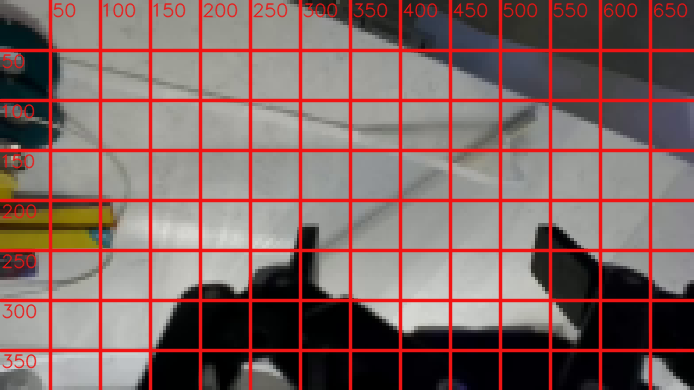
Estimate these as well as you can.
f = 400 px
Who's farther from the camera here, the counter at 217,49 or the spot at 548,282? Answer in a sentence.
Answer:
That's the counter at 217,49.
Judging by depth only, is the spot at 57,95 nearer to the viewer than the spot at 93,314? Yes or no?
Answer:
Yes
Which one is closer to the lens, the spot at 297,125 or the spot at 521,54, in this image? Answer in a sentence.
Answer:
That's the spot at 297,125.
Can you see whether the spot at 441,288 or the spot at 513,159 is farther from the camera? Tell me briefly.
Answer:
the spot at 441,288
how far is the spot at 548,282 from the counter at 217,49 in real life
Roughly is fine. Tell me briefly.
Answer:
About 27 cm apart.
